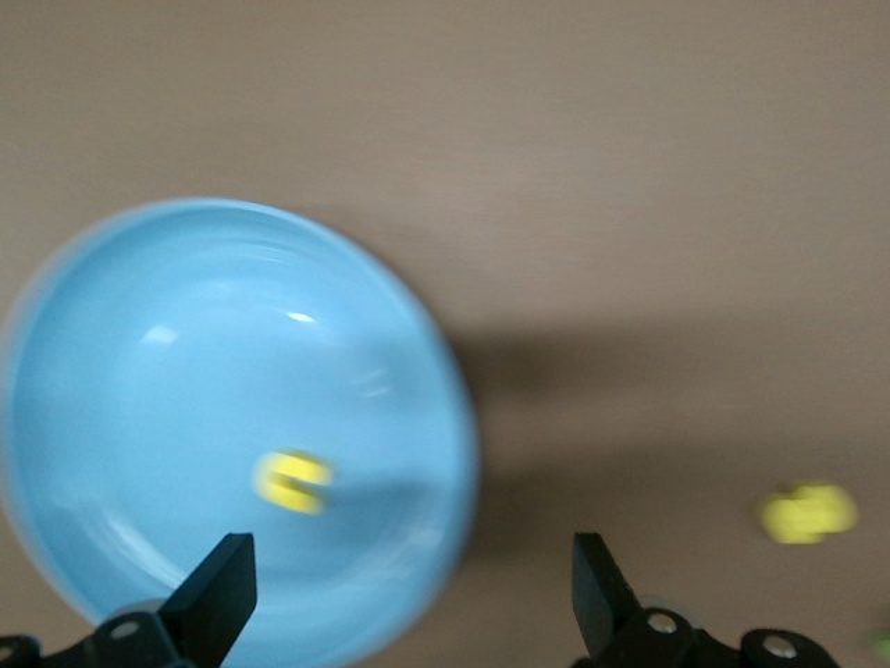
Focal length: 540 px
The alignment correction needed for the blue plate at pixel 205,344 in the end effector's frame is 9.3 centimeters left and 5.5 centimeters up.
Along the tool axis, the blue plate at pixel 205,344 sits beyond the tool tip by 6.7 centimeters.
